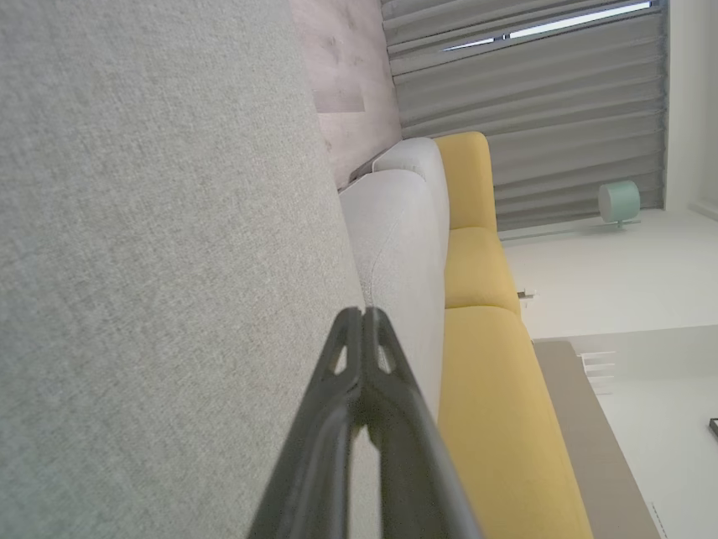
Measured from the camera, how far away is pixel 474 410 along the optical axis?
113.8 centimetres

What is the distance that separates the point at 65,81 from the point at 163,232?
5.5cm

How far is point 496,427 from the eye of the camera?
1063 mm

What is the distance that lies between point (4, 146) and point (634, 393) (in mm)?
2217

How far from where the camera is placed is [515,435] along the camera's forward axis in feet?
3.360

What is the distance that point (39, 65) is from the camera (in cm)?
11.8

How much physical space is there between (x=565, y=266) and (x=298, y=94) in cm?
275.8

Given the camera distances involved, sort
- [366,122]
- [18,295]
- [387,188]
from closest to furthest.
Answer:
[18,295]
[387,188]
[366,122]

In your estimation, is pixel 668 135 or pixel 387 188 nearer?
pixel 387 188

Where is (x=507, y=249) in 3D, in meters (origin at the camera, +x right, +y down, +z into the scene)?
(1.162, -0.153, 3.214)

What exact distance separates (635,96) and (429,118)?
1584 mm

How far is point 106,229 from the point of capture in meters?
0.132

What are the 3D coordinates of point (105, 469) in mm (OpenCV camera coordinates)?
(-77, 61, 120)

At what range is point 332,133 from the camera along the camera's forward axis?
1663 mm

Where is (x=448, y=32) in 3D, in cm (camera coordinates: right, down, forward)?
(69.4, -184.3, 324.0)

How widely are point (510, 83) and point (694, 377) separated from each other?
2.484 m

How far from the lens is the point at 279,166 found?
258 mm

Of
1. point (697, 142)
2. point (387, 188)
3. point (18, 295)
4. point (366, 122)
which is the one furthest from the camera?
point (697, 142)

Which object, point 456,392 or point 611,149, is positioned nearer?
point 456,392

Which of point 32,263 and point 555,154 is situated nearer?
point 32,263

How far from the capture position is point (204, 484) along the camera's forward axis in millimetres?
155

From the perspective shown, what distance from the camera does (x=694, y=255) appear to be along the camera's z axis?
2437 mm

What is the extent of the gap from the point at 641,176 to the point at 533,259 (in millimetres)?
1337
